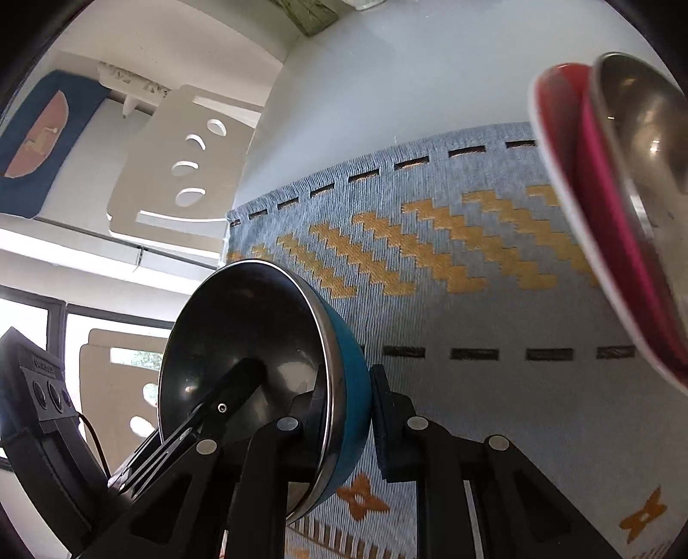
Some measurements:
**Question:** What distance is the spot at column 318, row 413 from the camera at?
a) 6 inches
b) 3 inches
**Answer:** b

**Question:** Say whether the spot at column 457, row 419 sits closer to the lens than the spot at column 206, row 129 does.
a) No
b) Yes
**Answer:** b

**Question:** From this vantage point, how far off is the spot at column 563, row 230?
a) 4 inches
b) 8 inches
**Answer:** a

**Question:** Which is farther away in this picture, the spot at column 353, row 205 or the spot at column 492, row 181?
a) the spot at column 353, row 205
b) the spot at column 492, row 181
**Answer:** a

